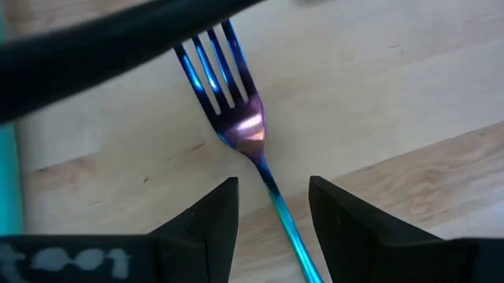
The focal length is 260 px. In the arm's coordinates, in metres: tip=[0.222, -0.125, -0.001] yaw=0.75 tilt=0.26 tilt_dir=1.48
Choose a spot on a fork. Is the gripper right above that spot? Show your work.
Fork: pixel (240, 125)
Spot straight below the gripper: (270, 179)
Offset right in the picture ≈ -0.014 m
Offset up in the picture ≈ 0.026 m
Picture right, in the arm's axes = (cos(yaw), sin(yaw)) = (cos(0.75), sin(0.75)) = (0.732, 0.682)
Picture up, in the arm's axes = (-sin(yaw), cos(yaw)) = (-0.682, 0.732)
Move = offset right · picture right + offset up · picture up = -0.014 · (0.732, 0.682) + 0.026 · (-0.682, 0.732) = (-0.028, 0.009) m
New position = tip + move = (0.222, -0.125) + (-0.028, 0.009) = (0.194, -0.116) m
Length of the move = √((-0.028)² + 0.009²) = 0.029 m
Lined up (within 0.02 m)? 0.029 ≥ 0.02, so no
